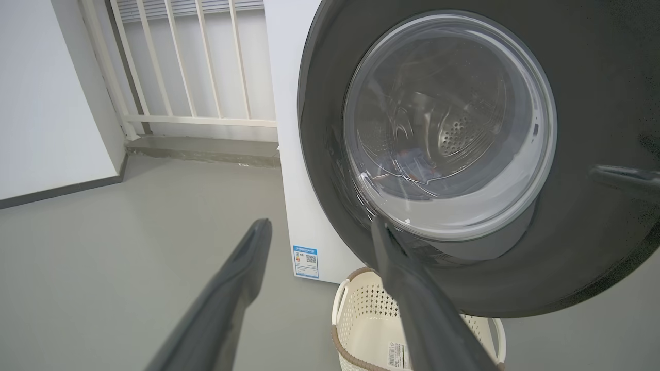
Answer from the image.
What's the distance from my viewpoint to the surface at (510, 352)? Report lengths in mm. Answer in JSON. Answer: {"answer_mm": 497}
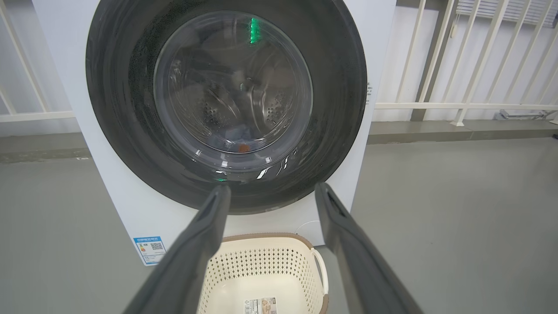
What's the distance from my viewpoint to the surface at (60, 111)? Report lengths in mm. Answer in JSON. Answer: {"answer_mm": 995}
